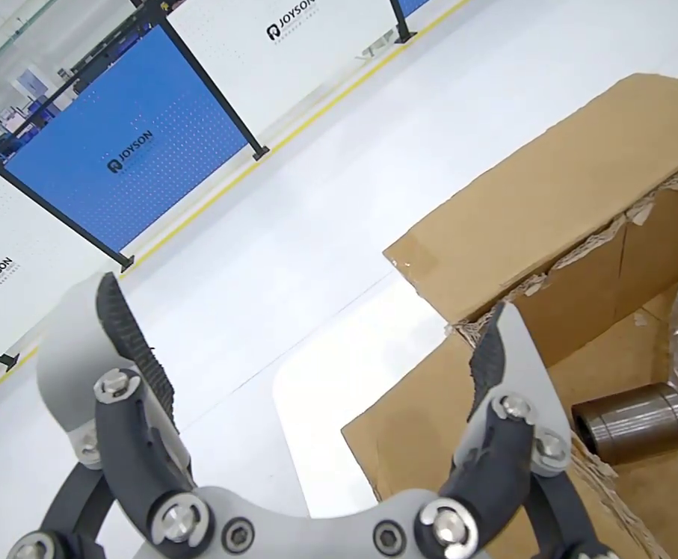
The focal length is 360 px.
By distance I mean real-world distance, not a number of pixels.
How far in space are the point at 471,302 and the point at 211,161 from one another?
2.756m

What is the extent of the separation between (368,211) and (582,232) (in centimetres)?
148.0

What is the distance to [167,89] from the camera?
2.284m

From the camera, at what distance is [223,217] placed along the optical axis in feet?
7.899

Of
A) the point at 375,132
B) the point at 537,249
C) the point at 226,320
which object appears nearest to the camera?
the point at 537,249

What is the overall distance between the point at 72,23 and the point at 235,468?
859.7cm

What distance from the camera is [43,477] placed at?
1.613 metres

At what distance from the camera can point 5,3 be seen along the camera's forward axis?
5383 millimetres

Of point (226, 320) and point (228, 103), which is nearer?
point (226, 320)

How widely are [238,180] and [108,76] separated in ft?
3.413

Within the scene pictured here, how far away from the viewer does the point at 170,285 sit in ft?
7.174

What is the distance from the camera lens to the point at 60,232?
2.453 m

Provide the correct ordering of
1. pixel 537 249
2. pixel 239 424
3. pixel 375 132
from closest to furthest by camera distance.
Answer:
pixel 537 249
pixel 239 424
pixel 375 132

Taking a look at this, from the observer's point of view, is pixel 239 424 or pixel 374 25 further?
pixel 374 25

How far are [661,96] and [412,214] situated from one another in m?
1.264

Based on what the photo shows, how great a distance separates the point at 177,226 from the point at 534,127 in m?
2.380

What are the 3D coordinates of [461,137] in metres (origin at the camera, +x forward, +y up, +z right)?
(1.753, 0.677, 0.582)

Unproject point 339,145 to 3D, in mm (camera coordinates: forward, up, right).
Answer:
(2261, 838, 0)

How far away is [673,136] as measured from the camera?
28.7 cm

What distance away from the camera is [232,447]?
1272 millimetres

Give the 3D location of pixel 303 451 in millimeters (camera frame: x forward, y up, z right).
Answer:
(434, -213, -44)

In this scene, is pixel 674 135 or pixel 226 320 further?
pixel 226 320

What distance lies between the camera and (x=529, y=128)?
62.09 inches
